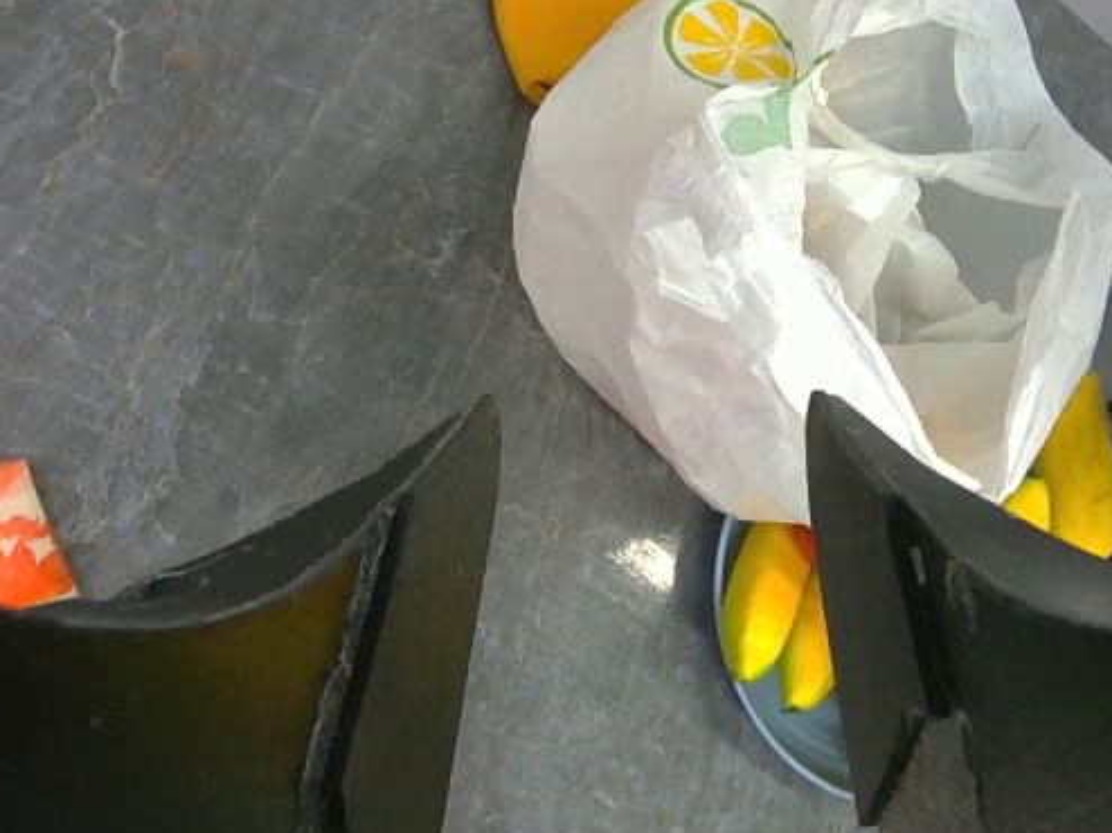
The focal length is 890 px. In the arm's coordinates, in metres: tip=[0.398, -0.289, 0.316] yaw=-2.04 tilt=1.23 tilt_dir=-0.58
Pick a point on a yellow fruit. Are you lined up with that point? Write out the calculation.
Yellow fruit: pixel (770, 572)
Going straight down, the gripper lands at: (472, 546)
Error right in the picture ≈ 0.136 m
Error up in the picture ≈ -0.013 m
Picture right, in the arm's axes = (cos(yaw), sin(yaw)) = (cos(-2.04), sin(-2.04)) = (-0.452, -0.892)
Picture up, in the arm's axes = (-sin(yaw), cos(yaw)) = (0.892, -0.452)
Move = error right × picture right + error up × picture up = 0.136 × (-0.452, -0.892) + (-0.013) × (0.892, -0.452) = (-0.073, -0.115) m
New position = tip + move = (0.398, -0.289) + (-0.073, -0.115) = (0.325, -0.404) m
Distance to move = √((-0.073)² + (-0.115)²) = 0.136 m
Lined up (within 0.02 m)? 0.136 ≥ 0.02, so no
